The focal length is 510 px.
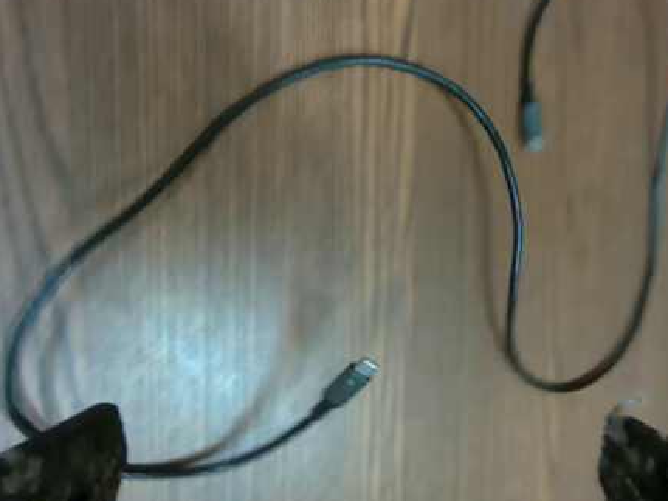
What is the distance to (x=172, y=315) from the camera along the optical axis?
23.8cm

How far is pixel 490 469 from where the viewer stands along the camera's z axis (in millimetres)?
317

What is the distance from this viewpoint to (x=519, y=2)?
0.289 m

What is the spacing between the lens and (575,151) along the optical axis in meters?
0.316

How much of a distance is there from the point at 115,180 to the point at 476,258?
196 millimetres

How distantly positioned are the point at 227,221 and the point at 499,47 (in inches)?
7.30

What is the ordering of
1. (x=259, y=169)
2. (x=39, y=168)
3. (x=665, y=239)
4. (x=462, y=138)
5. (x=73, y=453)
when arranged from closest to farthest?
(x=73, y=453) → (x=39, y=168) → (x=259, y=169) → (x=462, y=138) → (x=665, y=239)

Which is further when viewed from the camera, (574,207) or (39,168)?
(574,207)

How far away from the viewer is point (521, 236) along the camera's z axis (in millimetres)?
301

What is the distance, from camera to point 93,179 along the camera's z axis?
8.73 inches

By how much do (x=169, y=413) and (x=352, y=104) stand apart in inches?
6.92

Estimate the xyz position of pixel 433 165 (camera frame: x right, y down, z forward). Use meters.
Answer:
(0.056, -0.048, 0.279)

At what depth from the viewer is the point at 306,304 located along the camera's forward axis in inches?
10.28

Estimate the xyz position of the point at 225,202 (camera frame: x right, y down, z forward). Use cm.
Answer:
(-5.1, -2.3, 24.2)

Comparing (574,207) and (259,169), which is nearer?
(259,169)

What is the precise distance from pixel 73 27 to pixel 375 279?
0.178 m

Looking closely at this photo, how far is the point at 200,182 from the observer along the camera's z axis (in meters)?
0.237

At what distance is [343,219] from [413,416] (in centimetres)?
12.4

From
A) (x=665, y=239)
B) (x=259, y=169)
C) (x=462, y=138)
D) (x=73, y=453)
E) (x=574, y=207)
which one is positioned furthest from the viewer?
(x=665, y=239)

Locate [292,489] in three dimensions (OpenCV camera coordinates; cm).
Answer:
(-2.2, 12.8, 26.9)

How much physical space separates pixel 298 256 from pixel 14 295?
122 millimetres

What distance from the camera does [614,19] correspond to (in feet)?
1.037

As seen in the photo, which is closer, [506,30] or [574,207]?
[506,30]
